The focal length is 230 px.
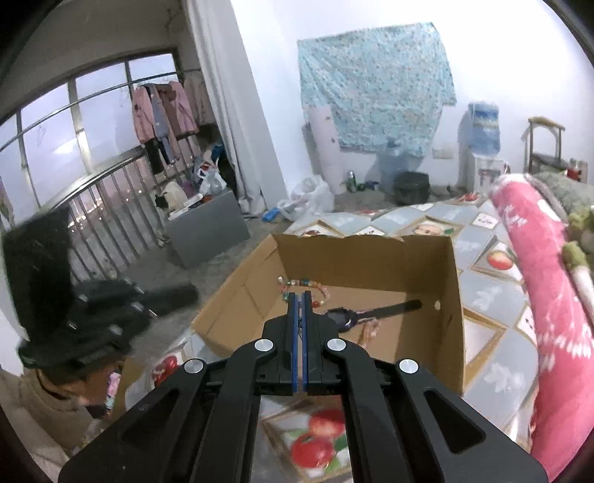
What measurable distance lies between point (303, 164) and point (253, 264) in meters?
1.742

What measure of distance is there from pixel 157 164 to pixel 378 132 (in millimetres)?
2128

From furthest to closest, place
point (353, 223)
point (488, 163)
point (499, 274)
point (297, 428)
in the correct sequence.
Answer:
point (488, 163), point (353, 223), point (499, 274), point (297, 428)

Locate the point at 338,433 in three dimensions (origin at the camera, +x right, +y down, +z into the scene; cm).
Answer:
(4.0, 21.2, 19.1)

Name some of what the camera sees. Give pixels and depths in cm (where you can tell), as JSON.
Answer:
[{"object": "desk", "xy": [494, 372]}, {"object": "cardboard box", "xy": [451, 334], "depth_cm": 19.3}, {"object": "pink blanket", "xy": [550, 334]}]

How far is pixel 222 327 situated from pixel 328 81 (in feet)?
6.582

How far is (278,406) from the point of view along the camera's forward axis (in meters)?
0.237

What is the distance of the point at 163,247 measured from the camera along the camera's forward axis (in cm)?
200.0

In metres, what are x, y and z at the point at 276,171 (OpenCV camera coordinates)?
(-0.214, -0.580, 1.730)

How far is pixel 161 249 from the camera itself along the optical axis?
198.1cm

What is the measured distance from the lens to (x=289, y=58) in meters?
1.531

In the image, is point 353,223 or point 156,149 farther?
point 156,149

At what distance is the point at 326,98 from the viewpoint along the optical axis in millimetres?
1680

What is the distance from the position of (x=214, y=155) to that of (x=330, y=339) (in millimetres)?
2106

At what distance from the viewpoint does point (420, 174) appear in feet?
4.855

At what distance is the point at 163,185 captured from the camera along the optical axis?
2.148m

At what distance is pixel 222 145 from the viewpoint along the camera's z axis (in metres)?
1.779

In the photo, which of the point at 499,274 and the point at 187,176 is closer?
the point at 499,274
